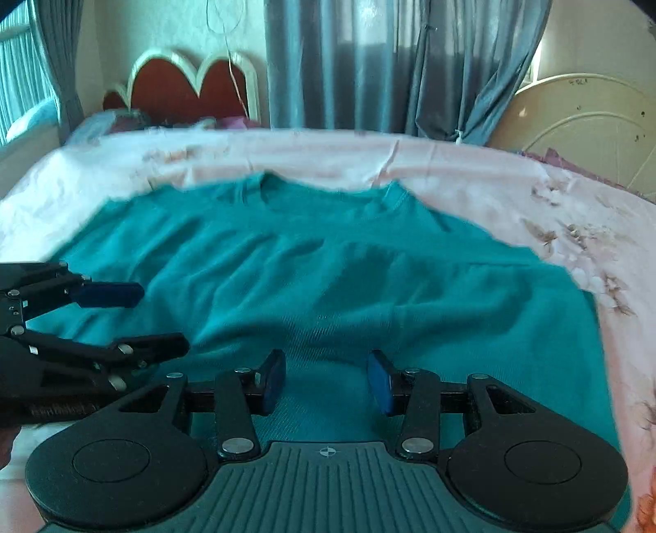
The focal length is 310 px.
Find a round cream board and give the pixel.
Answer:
(586, 119)

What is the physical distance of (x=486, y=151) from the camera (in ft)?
1.334

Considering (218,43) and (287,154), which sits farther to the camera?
(218,43)

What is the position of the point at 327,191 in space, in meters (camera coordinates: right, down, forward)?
(0.000, -0.101, 0.321)

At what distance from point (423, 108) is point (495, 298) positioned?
1.385m

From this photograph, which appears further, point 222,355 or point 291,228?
point 291,228

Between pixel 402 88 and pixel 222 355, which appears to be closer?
pixel 222 355

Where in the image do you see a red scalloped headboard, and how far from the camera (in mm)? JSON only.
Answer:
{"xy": [189, 86], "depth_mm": 1456}

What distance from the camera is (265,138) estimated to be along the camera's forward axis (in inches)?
17.72

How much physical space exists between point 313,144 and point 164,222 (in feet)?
0.828

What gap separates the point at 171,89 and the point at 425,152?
6.234ft

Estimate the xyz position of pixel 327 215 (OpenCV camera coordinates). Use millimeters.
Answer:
(0, -66, 288)

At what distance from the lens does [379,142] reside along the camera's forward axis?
425 mm

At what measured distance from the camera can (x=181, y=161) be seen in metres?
0.399

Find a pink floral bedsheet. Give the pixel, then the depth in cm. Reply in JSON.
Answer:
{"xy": [533, 197], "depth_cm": 32.9}

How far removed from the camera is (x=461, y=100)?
118.0cm

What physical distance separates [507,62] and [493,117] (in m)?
0.308

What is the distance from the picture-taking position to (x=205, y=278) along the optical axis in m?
0.205

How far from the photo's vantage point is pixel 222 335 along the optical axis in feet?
0.537

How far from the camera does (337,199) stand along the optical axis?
31.0 centimetres
